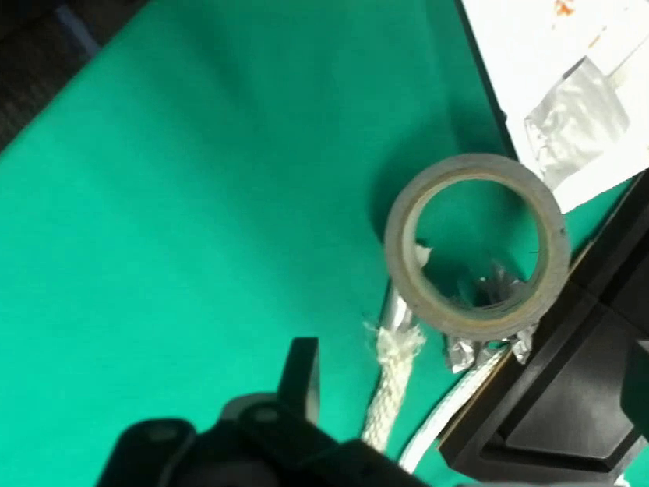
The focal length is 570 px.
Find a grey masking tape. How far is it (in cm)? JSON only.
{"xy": [483, 324], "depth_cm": 32.2}
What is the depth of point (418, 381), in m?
0.41
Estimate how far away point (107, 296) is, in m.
0.32
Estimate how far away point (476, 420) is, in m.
0.40
